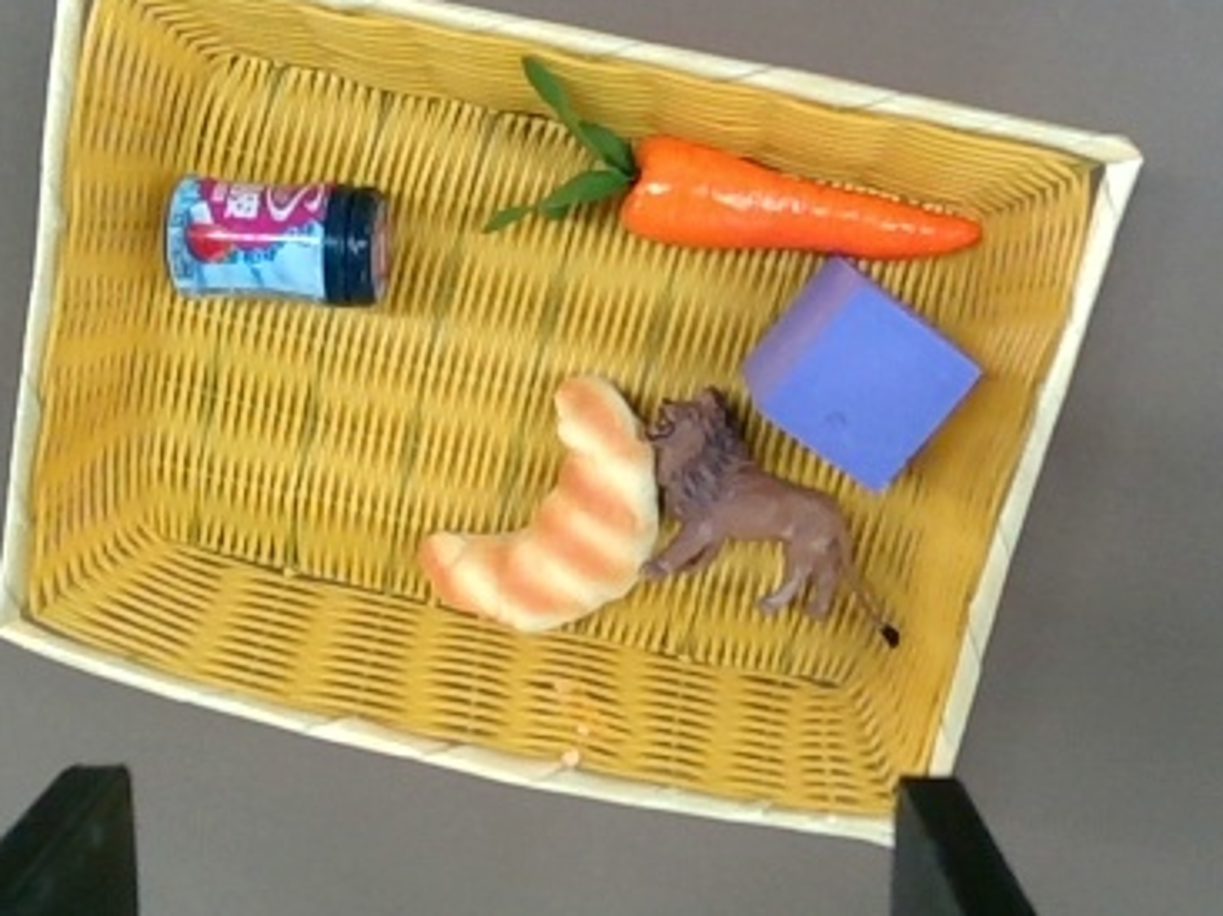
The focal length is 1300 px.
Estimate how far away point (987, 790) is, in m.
0.578
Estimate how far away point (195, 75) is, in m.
0.516
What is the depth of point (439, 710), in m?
0.534
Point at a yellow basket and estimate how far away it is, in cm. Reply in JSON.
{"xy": [238, 469], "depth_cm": 56.1}
